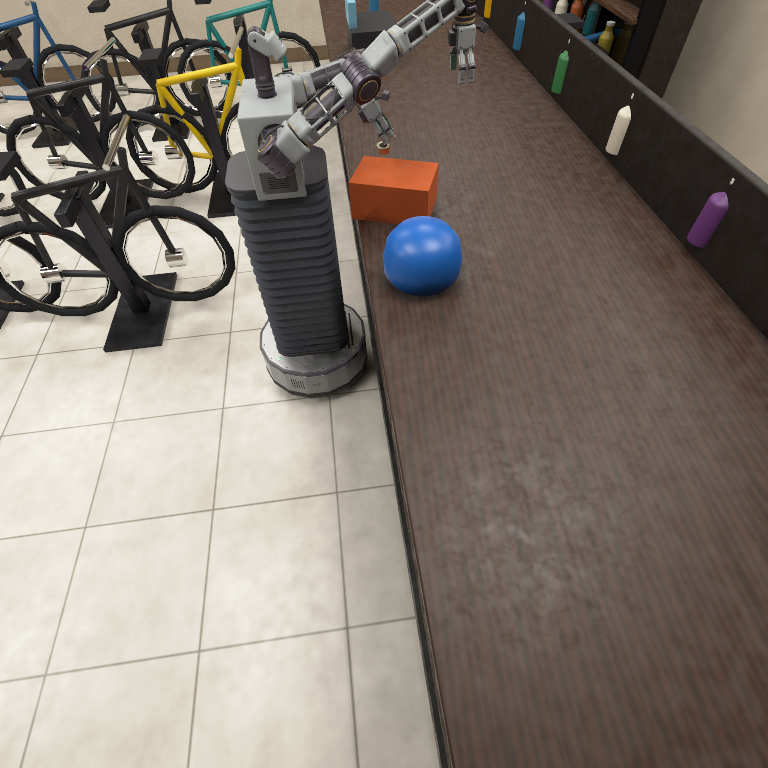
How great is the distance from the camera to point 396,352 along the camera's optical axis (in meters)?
1.454

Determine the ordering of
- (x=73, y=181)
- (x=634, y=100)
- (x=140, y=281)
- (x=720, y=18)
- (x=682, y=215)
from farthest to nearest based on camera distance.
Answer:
(x=720, y=18), (x=140, y=281), (x=73, y=181), (x=634, y=100), (x=682, y=215)

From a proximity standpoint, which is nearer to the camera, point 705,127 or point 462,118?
point 462,118

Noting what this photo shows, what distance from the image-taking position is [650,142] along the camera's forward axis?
1.843 m

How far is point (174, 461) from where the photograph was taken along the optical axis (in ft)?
7.779

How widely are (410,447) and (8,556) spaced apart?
2.084 m

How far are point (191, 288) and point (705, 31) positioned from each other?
4.378m

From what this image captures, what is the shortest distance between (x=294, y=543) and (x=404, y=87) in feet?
8.713

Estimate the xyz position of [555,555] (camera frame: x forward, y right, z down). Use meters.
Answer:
(1.058, 0.398, 0.398)

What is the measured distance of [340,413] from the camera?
252.3 centimetres

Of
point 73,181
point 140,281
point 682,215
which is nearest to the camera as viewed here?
point 682,215

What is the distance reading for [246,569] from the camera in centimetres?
202.9

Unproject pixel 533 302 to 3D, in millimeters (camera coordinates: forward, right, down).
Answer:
(1576, 517, -282)

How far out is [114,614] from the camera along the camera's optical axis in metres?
1.932

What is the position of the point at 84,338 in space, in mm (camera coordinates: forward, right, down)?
(2937, -1930, -293)

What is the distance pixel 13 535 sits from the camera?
2.155m

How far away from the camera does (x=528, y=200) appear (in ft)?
6.437

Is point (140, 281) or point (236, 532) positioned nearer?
point (236, 532)

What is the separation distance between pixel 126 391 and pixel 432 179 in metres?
2.086

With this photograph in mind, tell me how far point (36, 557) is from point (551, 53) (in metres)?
3.670

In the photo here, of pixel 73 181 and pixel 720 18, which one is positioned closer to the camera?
pixel 73 181

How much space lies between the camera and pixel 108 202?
152.54 inches

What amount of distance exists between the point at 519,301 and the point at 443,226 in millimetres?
367
